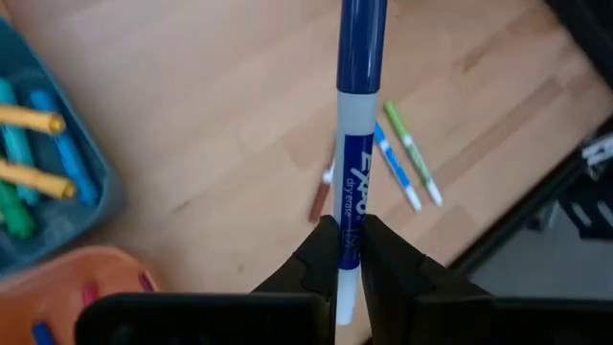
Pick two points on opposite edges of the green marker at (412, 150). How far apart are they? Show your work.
Real size ≈ 14.0 cm
Edges: (387, 101), (440, 205)
Apparent size = √((440 − 387)² + (205 − 101)²) = 117 px
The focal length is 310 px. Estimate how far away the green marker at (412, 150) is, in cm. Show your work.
Depth = focal length × real size / apparent size = 310 × 14.0 / 117 = 37.1 cm
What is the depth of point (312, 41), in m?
0.377
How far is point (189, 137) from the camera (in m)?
0.336
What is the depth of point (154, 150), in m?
0.328
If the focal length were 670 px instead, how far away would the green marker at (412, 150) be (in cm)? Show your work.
Depth = focal length × real size / apparent size = 670 × 14.0 / 117 = 80.2 cm
